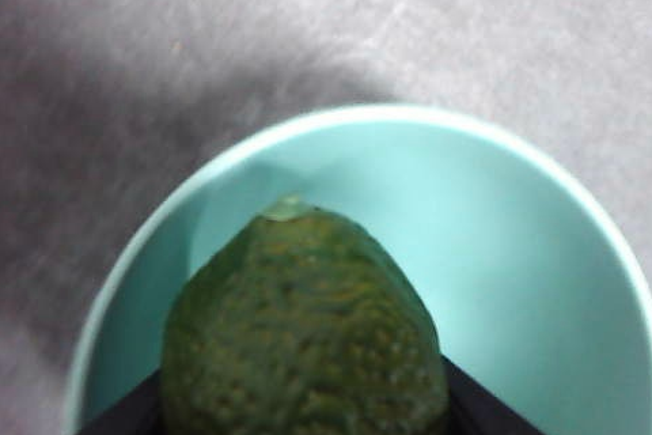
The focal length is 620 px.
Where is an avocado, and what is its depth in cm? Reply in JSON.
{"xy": [303, 382], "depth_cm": 8.7}
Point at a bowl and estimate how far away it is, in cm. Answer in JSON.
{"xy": [530, 283], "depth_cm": 15.2}
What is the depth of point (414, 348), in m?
0.097
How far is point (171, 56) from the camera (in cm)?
17.1
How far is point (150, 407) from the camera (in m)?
0.099
